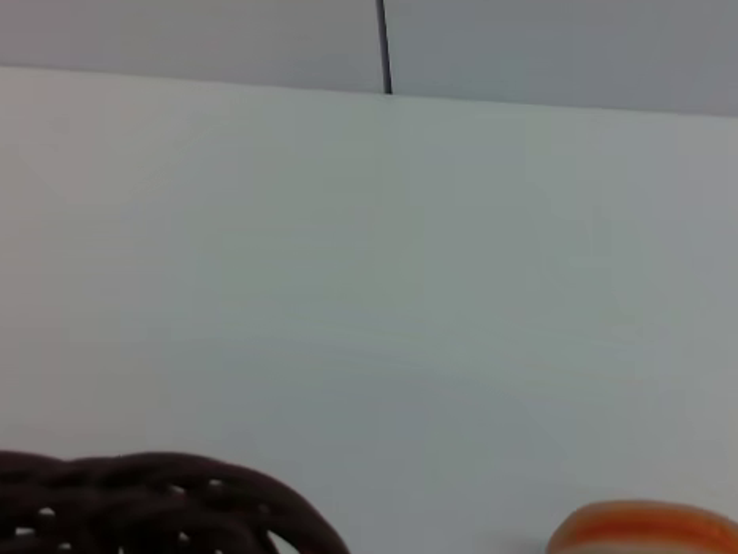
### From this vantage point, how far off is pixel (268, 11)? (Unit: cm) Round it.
Roughly 52 cm.

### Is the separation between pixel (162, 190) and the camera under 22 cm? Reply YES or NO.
NO.

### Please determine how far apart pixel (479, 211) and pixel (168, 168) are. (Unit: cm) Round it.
16 cm or so.

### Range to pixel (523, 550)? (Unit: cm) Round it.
Approximately 32 cm.

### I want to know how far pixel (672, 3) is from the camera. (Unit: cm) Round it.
It's about 46 cm away.

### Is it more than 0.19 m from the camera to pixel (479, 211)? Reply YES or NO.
YES.

